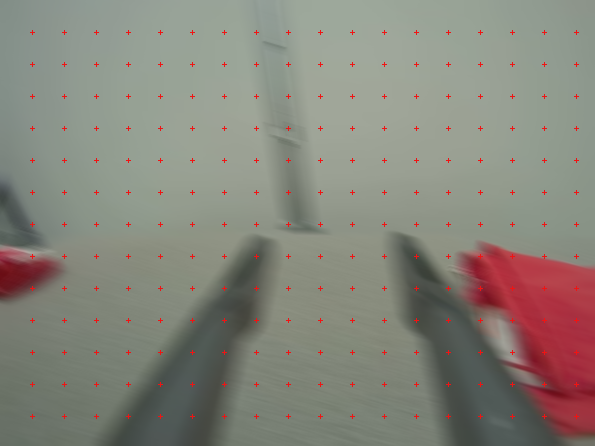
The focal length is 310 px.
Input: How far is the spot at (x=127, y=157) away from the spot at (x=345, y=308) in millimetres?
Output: around 868mm
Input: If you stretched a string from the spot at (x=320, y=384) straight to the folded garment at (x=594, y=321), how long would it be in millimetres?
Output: around 230mm
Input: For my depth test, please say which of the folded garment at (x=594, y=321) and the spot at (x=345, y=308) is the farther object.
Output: the spot at (x=345, y=308)
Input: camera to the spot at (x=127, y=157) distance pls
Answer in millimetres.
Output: around 931mm
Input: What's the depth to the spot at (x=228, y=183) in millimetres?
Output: around 875mm
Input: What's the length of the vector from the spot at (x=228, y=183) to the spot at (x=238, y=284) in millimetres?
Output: around 817mm
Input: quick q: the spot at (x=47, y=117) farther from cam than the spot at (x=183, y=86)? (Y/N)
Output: Y
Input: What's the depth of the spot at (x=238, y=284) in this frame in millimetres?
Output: around 88mm
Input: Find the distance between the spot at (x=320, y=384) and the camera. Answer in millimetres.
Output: around 251mm
